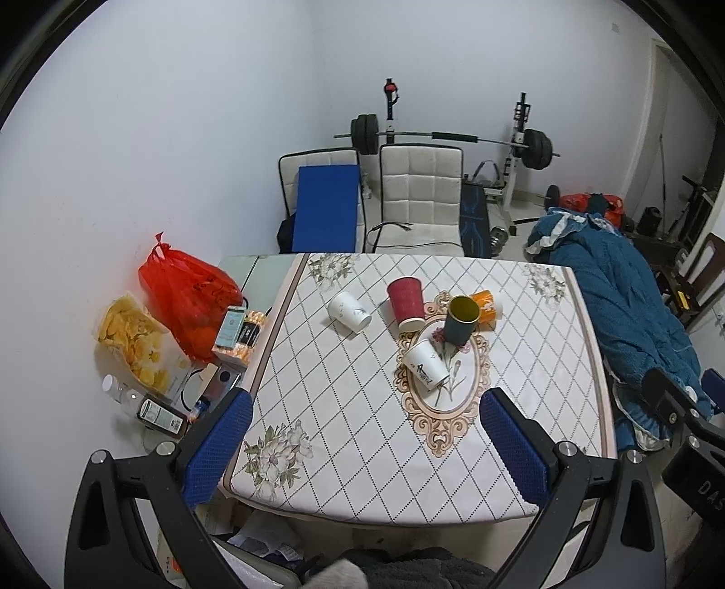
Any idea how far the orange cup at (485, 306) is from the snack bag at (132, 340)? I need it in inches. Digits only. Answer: 30.8
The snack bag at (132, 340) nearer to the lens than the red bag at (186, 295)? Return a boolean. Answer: true
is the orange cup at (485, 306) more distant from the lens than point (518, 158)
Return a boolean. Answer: false
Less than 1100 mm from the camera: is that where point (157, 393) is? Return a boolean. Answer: true
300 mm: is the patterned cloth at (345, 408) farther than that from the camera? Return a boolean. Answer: true
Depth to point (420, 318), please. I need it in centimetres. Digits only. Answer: 60.3
